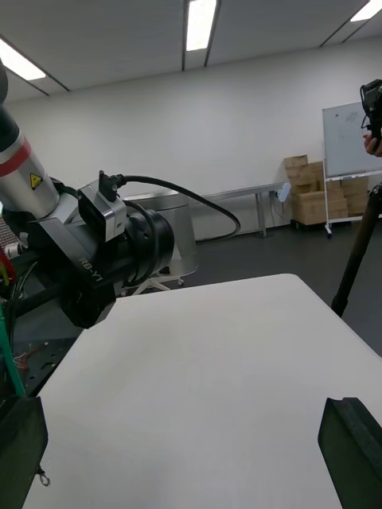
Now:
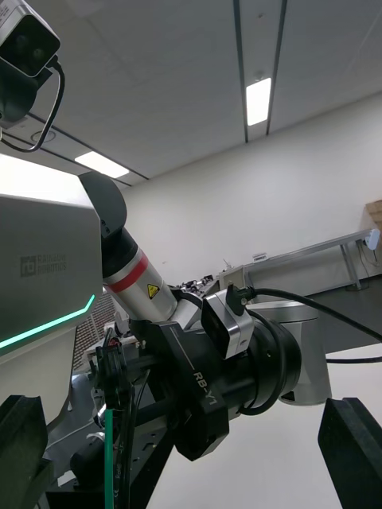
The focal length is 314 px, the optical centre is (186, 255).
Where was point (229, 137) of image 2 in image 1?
[165, 59]
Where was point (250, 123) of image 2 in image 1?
[188, 48]
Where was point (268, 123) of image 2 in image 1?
[207, 53]
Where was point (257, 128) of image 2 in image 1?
[195, 56]
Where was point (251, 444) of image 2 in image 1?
[141, 354]
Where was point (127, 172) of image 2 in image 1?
[43, 76]
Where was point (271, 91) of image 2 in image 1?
[215, 16]
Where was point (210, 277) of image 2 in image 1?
hidden
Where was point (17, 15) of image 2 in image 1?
out of view
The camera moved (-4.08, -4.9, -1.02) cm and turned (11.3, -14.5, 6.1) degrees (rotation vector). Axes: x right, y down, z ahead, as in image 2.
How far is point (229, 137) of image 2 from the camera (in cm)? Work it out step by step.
Same point in image 1: (165, 59)
Lens distortion: small
Without the rotation = (165, 59) rotated by (-11.3, 14.5, -6.1) degrees = (227, 134)
Disparity in y = 134 - 137 = -3 px, too small to triangulate
Depth by eye: about 481.5 cm
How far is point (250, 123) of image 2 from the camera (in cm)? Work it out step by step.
Same point in image 1: (188, 48)
Lens distortion: small
Without the rotation = (188, 48) rotated by (-11.3, 14.5, -6.1) degrees = (247, 121)
Disparity in x = 247 - 250 = -3 px, too small to triangulate
Depth by eye: about 448.0 cm
